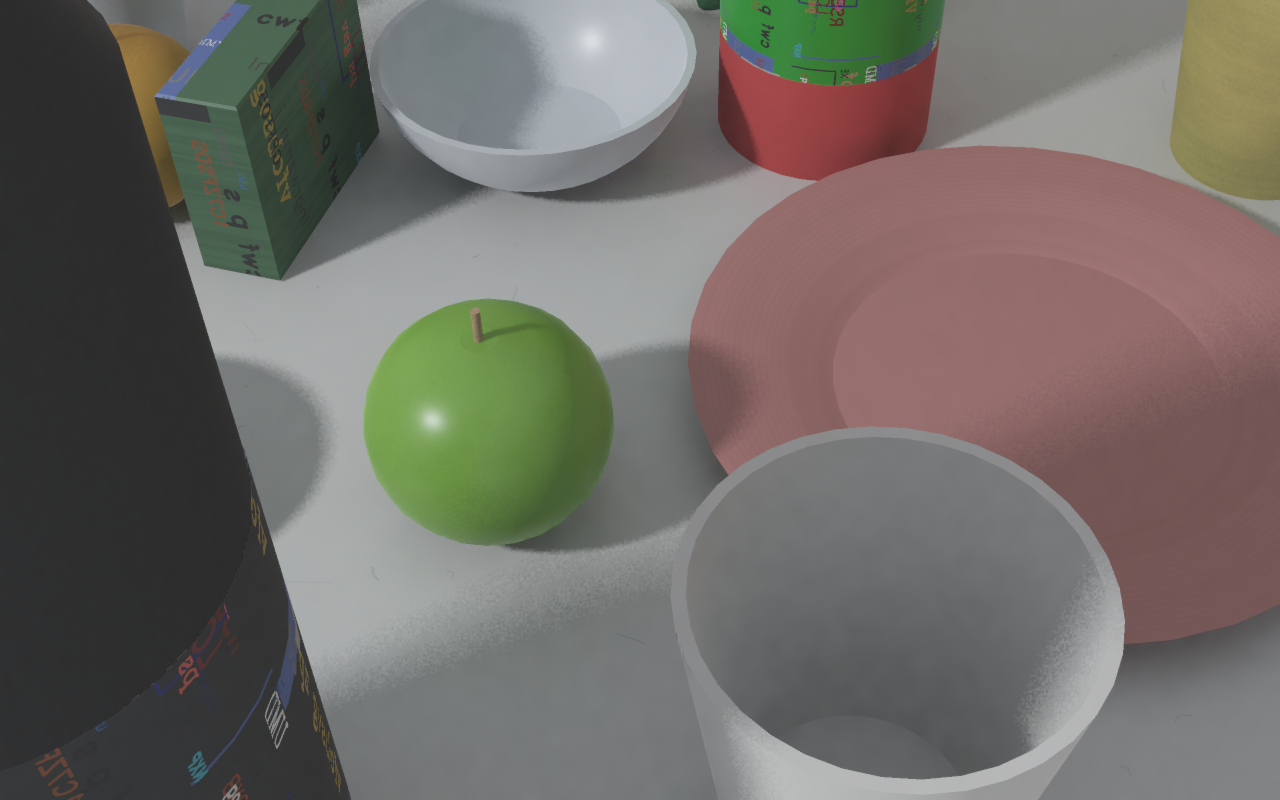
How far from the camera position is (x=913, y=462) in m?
0.338

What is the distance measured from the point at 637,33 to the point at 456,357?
0.210 m

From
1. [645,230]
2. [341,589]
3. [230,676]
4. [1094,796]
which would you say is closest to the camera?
[230,676]

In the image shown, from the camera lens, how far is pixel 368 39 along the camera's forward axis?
23.92 inches

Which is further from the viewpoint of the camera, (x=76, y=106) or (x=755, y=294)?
(x=755, y=294)

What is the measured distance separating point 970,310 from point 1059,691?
18.9cm

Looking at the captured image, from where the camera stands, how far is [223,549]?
0.231 m

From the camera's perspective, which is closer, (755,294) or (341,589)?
(341,589)

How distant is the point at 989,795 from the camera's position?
28.3cm

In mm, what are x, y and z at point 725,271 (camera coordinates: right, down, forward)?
(27, -40, 491)

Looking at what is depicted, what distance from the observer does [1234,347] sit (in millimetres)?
474

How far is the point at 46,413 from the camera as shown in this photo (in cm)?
18.4

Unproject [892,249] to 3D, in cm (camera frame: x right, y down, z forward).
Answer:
(8.2, -4.9, 50.7)

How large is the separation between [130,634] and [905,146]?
0.387 meters

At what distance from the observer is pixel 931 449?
335 millimetres

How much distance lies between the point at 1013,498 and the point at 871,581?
0.046 metres

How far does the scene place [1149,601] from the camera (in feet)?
1.324

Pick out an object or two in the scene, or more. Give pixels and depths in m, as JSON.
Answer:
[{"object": "box", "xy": [268, 127], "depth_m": 0.483}, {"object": "cup", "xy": [892, 622], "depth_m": 0.369}]
